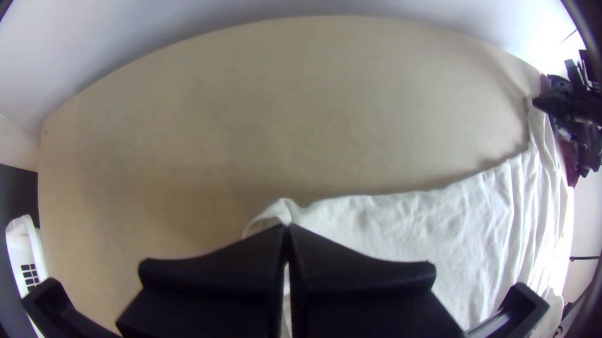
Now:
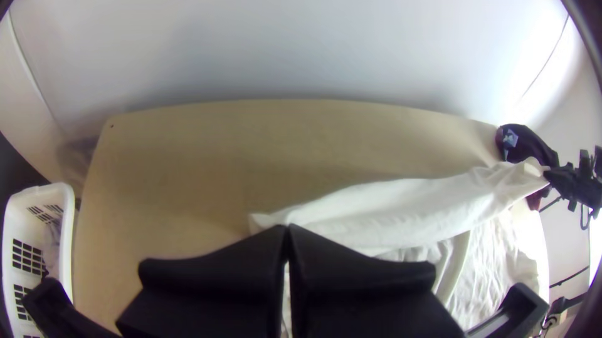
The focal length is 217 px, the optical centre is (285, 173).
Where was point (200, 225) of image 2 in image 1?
[130, 263]
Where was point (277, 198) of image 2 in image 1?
[217, 220]
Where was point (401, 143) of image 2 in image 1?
[440, 87]
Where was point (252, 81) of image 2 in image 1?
[201, 11]
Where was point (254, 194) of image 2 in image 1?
[184, 216]
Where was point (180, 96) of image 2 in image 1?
[120, 57]
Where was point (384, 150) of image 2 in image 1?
[416, 102]
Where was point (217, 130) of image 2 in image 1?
[132, 109]
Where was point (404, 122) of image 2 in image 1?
[442, 52]
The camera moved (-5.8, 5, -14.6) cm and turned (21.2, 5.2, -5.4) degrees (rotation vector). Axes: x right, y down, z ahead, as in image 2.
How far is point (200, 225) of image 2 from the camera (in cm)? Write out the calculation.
In image 1: (130, 263)
Lens distortion: too large to triangulate
Depth by eye ≈ 24.1 cm
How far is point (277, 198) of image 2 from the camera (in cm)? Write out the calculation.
In image 1: (217, 220)
Lens distortion: small
Without the rotation = (217, 220) rotated by (-21.2, -5.2, 5.4) degrees = (171, 310)
Disparity in y = 310 − 198 = 112 px
Pixels from centre = 310 − 173 = 137 px
Depth = (focal length × move down − pixels from centre × move ahead) ÷ disparity = (217 × 5 − 137 × (-14.6)) ÷ 112 = (1085 − (-2000.2)) ÷ 112 = 3085.2 ÷ 112 = 27.5 cm
